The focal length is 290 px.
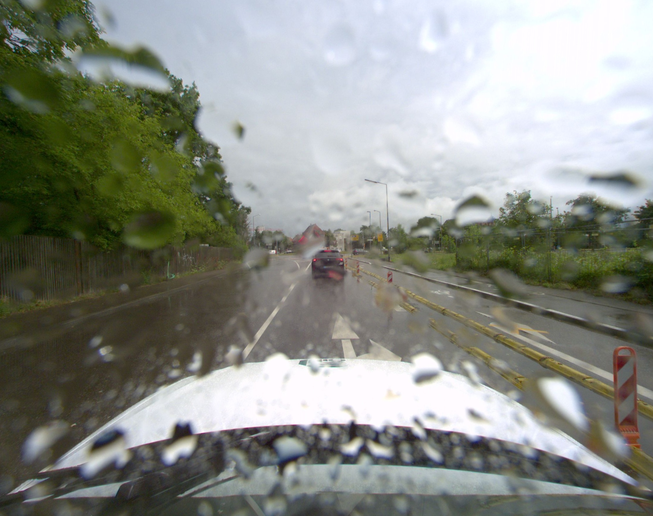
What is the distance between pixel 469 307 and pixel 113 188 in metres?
11.2

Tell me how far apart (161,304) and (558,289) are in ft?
58.7

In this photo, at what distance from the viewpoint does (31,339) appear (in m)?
5.26

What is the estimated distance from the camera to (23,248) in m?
7.77

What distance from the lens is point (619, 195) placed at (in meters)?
45.5

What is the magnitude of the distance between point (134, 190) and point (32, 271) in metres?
3.64

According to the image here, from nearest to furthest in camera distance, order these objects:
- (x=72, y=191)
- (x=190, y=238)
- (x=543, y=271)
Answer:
(x=72, y=191) → (x=543, y=271) → (x=190, y=238)

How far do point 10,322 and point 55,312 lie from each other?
824 mm

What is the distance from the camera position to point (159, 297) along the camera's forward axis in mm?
10406

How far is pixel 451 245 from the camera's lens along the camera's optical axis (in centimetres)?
5384

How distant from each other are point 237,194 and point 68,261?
44.1 metres

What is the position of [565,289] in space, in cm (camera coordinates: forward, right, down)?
(888, 722, 94)

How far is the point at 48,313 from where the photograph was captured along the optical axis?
23.8ft

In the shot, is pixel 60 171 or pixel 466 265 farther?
pixel 466 265

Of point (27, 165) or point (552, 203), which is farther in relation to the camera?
point (552, 203)

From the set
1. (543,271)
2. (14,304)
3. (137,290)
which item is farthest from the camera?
(137,290)

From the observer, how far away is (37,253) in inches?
324

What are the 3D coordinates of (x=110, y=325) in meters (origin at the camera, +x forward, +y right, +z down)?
(11.43, -8.82, 2.69)

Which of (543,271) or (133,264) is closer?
(543,271)

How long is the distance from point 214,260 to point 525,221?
2517 cm

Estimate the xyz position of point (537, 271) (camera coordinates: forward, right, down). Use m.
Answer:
(10.91, 7.84, 0.48)

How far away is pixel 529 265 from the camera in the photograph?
11.4 metres

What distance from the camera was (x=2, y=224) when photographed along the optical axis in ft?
36.2
